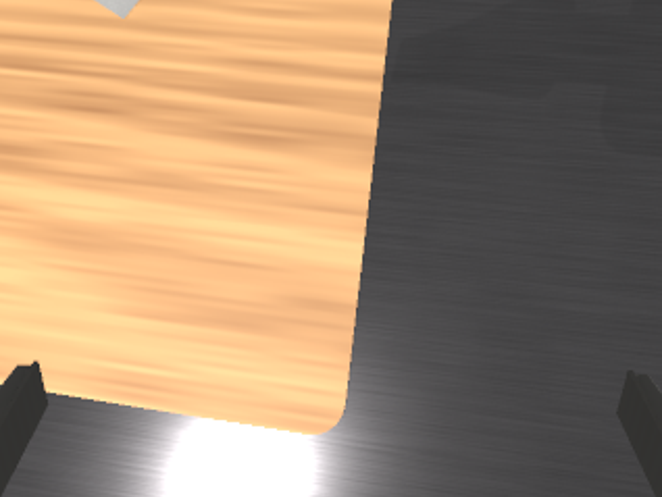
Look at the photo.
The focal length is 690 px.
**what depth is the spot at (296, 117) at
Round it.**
approx. 25 cm

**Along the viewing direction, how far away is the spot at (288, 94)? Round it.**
approx. 25 cm

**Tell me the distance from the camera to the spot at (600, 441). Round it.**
approx. 23 cm

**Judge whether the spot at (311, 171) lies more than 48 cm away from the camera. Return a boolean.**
false

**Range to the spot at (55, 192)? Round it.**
approx. 26 cm

